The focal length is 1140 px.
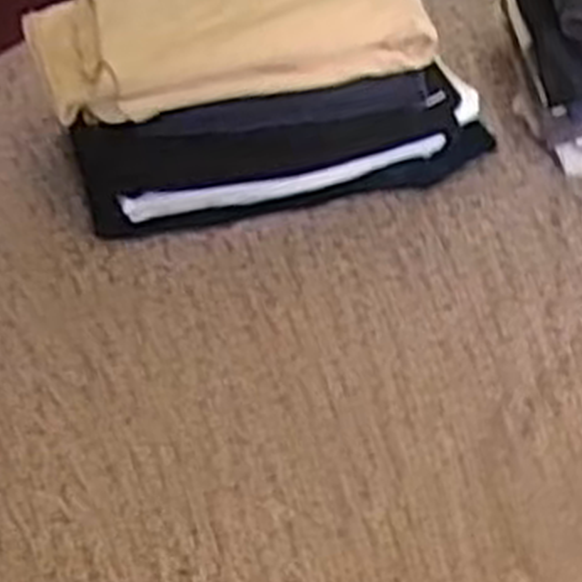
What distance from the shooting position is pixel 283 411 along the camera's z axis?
0.720 meters

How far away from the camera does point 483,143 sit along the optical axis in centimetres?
92.5

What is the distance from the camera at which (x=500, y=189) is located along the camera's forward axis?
0.880m

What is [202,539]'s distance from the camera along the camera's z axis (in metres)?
0.656

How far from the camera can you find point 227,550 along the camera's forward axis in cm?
64.8

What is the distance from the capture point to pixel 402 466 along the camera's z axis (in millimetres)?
682

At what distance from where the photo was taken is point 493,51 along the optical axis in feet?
3.367

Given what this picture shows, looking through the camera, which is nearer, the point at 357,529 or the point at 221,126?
the point at 357,529

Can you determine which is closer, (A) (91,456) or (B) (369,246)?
(A) (91,456)

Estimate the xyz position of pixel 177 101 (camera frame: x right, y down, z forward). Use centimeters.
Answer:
(-7.7, -13.1, 82.3)

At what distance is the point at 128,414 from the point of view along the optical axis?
730mm

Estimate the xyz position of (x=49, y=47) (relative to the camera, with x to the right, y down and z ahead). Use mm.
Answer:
(-171, -172, 862)

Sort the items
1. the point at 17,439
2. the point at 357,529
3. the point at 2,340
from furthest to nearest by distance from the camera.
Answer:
the point at 2,340 > the point at 17,439 > the point at 357,529

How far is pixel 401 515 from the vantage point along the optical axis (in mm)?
656

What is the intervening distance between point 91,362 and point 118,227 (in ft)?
0.479

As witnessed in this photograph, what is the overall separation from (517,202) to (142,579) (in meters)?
0.410

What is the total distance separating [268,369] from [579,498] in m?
0.221

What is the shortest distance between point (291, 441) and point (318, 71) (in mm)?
287

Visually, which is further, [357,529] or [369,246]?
[369,246]

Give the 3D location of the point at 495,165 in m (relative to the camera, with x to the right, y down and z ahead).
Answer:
(0.163, -0.100, 0.908)

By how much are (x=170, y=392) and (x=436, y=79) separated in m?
0.327

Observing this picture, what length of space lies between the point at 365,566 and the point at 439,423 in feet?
0.372

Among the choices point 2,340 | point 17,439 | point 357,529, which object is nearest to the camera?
point 357,529
